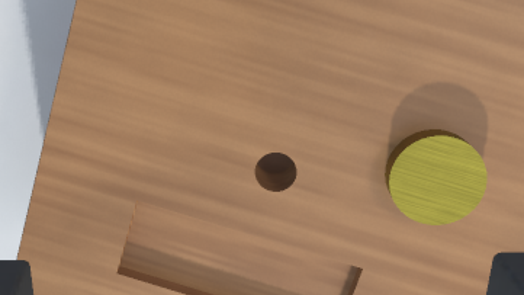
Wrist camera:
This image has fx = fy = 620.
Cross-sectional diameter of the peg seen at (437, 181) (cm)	3.0
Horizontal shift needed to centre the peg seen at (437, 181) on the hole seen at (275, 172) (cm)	5.0
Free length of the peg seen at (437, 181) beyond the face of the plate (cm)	0.7
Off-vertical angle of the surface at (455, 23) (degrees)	90
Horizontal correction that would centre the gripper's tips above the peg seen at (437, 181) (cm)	5.9
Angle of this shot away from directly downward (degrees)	19
